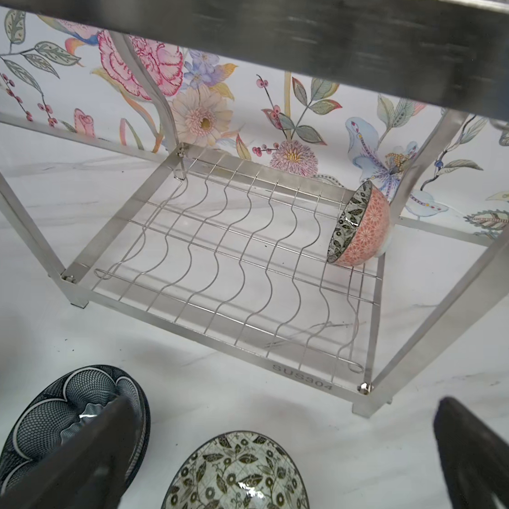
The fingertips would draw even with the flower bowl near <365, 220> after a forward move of 26.9 cm.
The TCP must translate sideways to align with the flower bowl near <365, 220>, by 10.2 cm right.
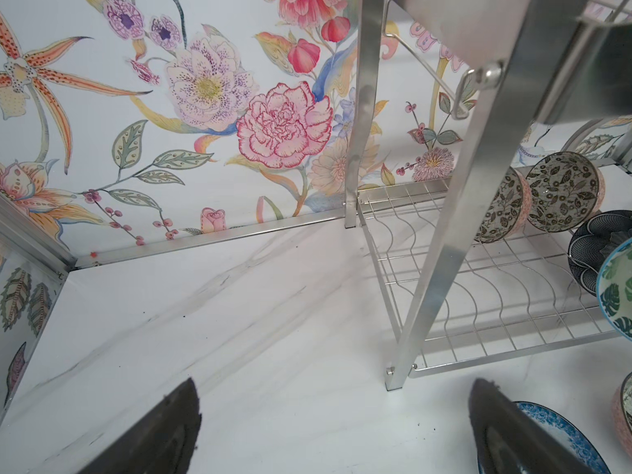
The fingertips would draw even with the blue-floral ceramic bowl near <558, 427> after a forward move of 10.7 cm.
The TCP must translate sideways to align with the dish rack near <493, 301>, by 24.3 cm right.
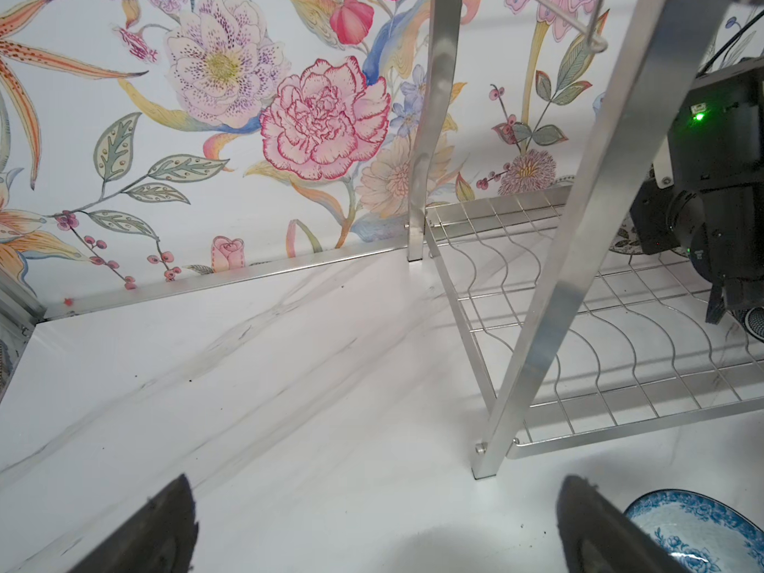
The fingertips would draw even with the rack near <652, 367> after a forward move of 24.9 cm.
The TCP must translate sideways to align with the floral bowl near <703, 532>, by 24.3 cm right.
